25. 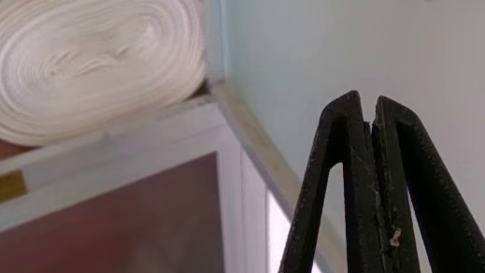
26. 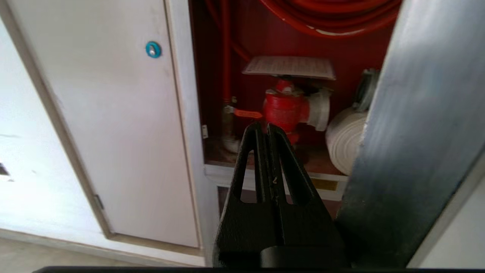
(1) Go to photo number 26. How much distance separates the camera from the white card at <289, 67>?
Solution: Approx. 0.565 m.
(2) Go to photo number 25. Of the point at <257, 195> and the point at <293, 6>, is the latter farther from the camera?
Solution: No.
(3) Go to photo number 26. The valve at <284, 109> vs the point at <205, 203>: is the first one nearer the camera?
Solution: Yes.
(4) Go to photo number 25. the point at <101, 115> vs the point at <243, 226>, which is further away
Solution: The point at <243, 226>.
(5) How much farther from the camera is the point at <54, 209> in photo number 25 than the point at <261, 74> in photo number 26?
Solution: 0.180 m.
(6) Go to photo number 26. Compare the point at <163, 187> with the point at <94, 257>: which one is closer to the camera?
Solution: The point at <163, 187>.
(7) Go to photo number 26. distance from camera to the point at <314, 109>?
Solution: Approx. 0.610 m.
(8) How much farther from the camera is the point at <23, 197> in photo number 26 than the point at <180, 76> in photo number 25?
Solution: 0.528 m.
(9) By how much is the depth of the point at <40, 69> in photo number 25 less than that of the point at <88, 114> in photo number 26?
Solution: 0.265 m.
